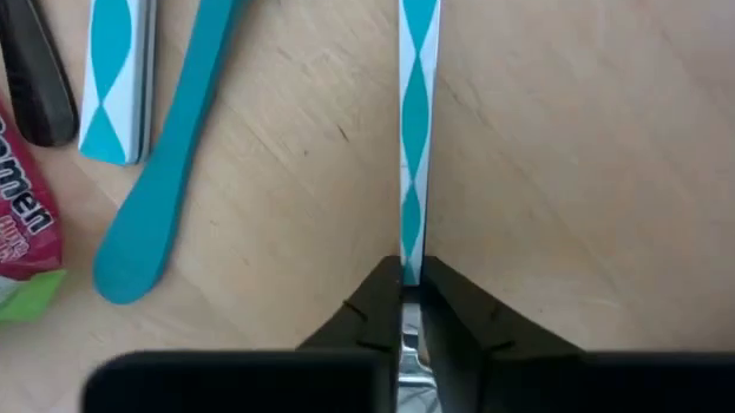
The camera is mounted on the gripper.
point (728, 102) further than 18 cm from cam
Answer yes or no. No
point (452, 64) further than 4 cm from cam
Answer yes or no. Yes
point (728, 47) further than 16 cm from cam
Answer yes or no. No
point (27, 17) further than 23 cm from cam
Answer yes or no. No
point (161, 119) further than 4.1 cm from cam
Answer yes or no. Yes
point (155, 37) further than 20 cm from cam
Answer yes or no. No
